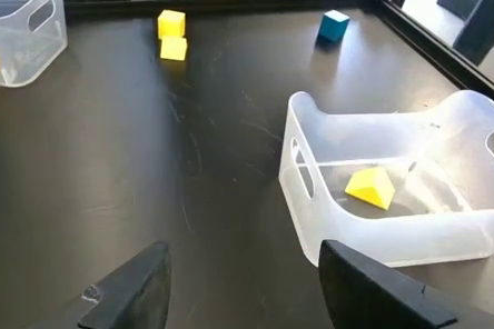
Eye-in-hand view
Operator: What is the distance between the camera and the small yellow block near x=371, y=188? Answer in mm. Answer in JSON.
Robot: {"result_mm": 338}
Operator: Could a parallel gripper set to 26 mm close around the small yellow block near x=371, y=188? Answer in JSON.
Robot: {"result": false}
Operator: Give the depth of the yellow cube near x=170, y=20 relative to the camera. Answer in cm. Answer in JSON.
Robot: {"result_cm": 49.1}
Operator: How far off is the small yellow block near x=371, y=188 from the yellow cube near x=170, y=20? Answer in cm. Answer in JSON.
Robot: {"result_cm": 35.0}
